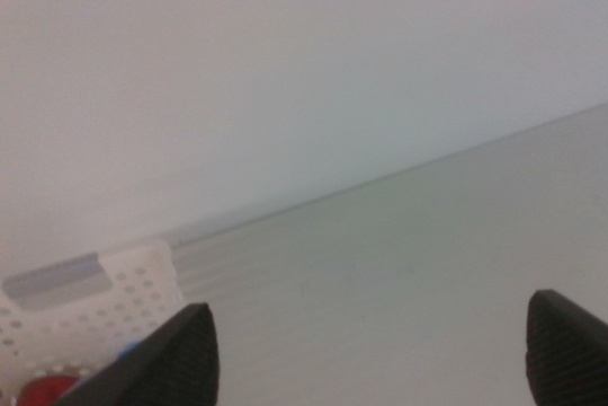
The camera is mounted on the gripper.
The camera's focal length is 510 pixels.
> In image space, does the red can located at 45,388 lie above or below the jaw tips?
The red can located at 45,388 appears below the jaw tips in the picture.
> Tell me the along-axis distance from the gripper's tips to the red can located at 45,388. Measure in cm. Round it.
Still 24 centimeters.
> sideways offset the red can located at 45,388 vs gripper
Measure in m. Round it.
Best guess: 0.27 meters left.
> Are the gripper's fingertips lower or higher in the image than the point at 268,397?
In the image, the gripper's fingertips appear higher than the point at 268,397.
